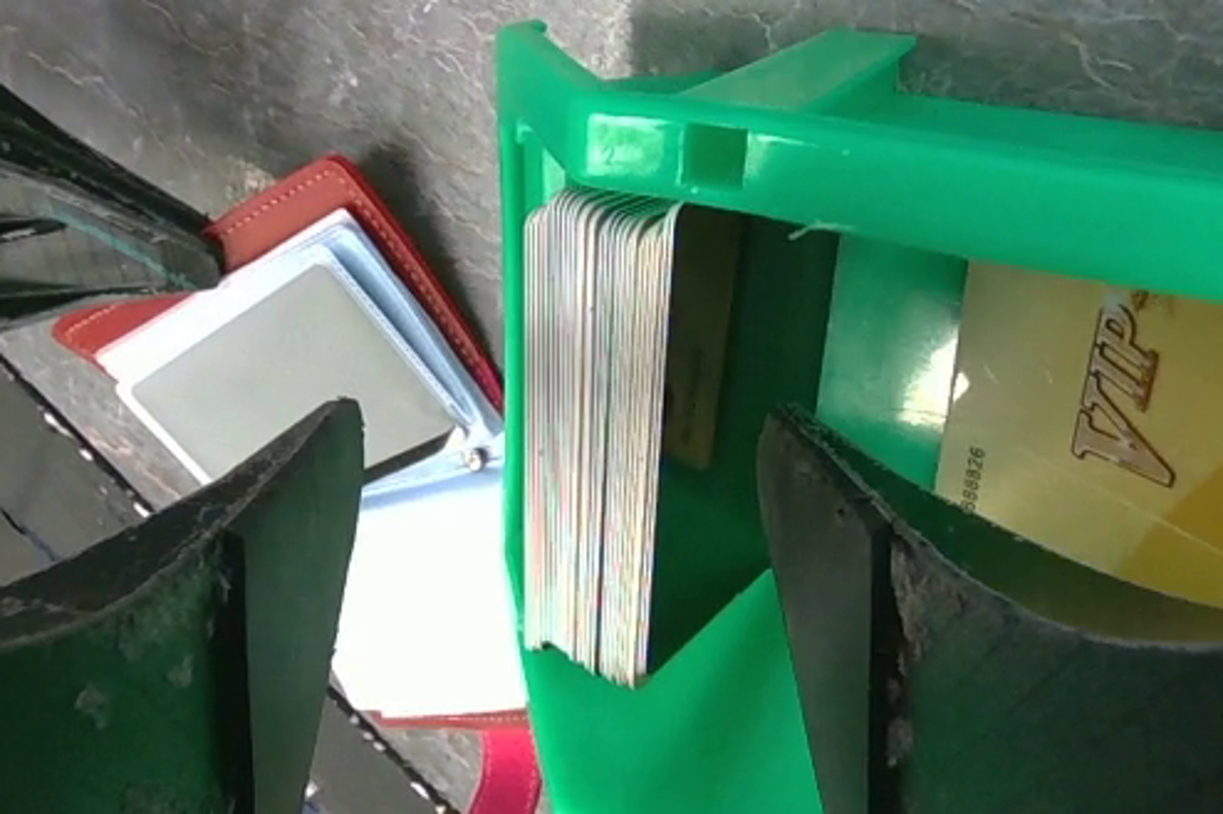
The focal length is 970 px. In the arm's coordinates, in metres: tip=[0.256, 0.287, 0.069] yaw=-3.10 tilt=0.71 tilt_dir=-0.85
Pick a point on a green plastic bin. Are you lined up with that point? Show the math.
Green plastic bin: at (682, 788)
Where the gripper would land if lowered straight down: (558, 420)
Gap right in the picture ≈ 0.026 m
Gap up in the picture ≈ -0.058 m
Picture right, in the arm's axes = (cos(yaw), sin(yaw)) = (cos(-3.10), sin(-3.10)) = (-0.999, -0.042)
Picture up, in the arm's axes = (-sin(yaw), cos(yaw)) = (0.042, -0.999)
Move = gap right · picture right + gap up · picture up = 0.026 · (-0.999, -0.042) + (-0.058) · (0.042, -0.999) = (-0.028, 0.057) m
Goal = tip + move = (0.256, 0.287) + (-0.028, 0.057) = (0.228, 0.344) m
Length of the move = √((-0.028)² + 0.057²) = 0.064 m
Lined up (within 0.02 m)? 0.064 ≥ 0.02, so no
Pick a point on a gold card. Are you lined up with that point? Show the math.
Gold card: at (1149, 434)
Where the gripper would land if lowered straight down: (558, 420)
Gap right in the picture ≈ 0.083 m
Gap up in the picture ≈ -0.006 m
Picture right, in the arm's axes = (cos(yaw), sin(yaw)) = (cos(-3.10), sin(-3.10)) = (-0.999, -0.042)
Picture up, in the arm's axes = (-sin(yaw), cos(yaw)) = (0.042, -0.999)
Move = gap right · picture right + gap up · picture up = 0.083 · (-0.999, -0.042) + (-0.006) · (0.042, -0.999) = (-0.083, 0.003) m
Goal = tip + move = (0.256, 0.287) + (-0.083, 0.003) = (0.173, 0.290) m
Length of the move = √((-0.083)² + 0.003²) = 0.083 m
Lined up (within 0.02 m)? 0.083 ≥ 0.02, so no
